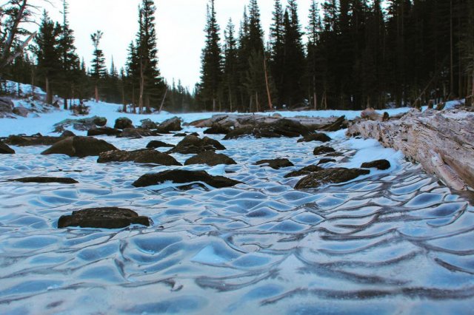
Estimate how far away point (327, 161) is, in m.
6.633
